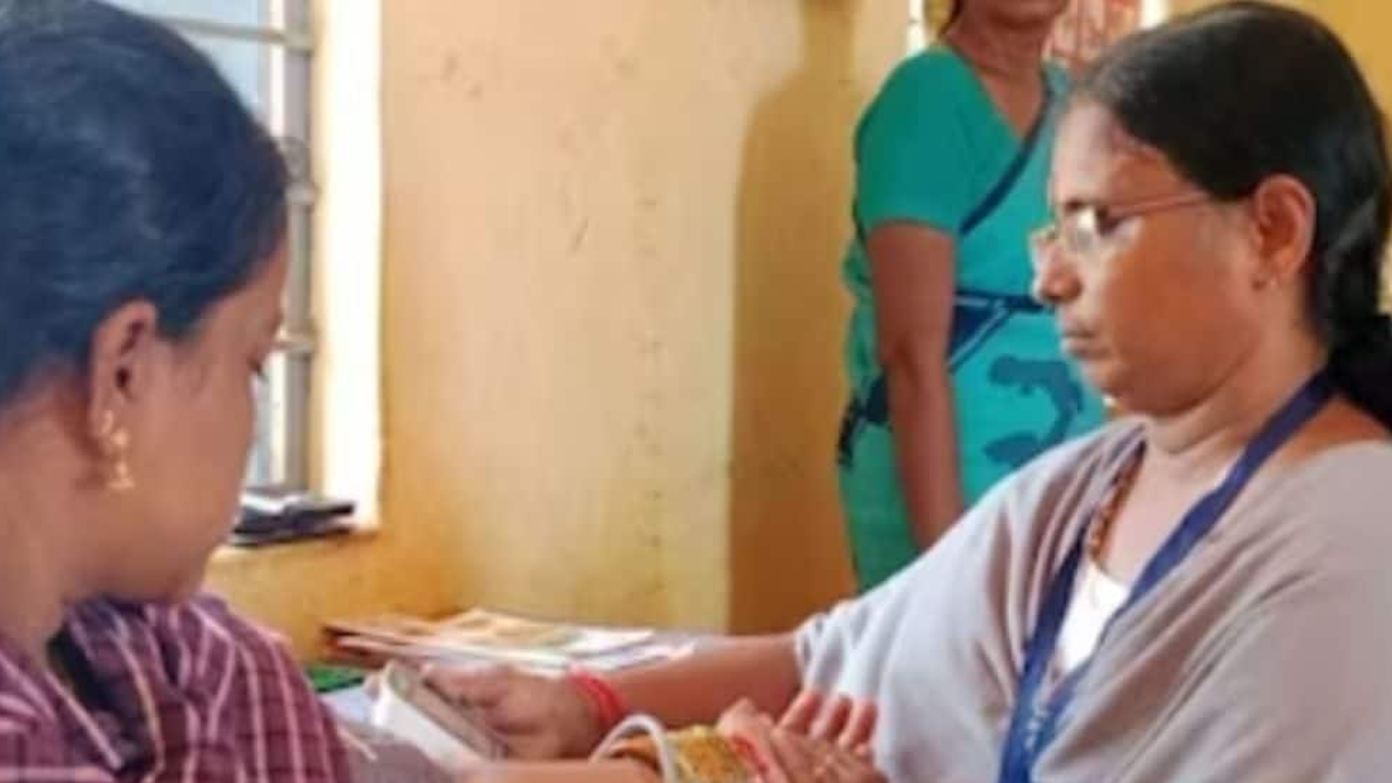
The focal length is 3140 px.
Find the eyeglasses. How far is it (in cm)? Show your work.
Pixel: (1100, 224)
Edge pixels: (1029, 247), (1210, 195)
Span in the image = sqrt((1210 - 1029)**2 + (247 - 195)**2) = 188 px
Physical span ~ 12.9 cm
Distance from the camera = focal length * physical span / span in the image = 3140 * 12.9 / 188 = 215.5 cm
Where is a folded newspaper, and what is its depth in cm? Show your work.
Pixel: (505, 639)
Edge pixels: (330, 632), (689, 647)
Span in the image = sqrt((689 - 330)**2 + (647 - 632)**2) = 359 px
Physical span ~ 29.7 cm
Distance from the camera = focal length * physical span / span in the image = 3140 * 29.7 / 359 = 259.8 cm
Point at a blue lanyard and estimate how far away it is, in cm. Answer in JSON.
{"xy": [1055, 610], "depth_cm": 221.1}
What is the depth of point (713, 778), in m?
2.130
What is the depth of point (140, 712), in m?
1.780
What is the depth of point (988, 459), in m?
3.009
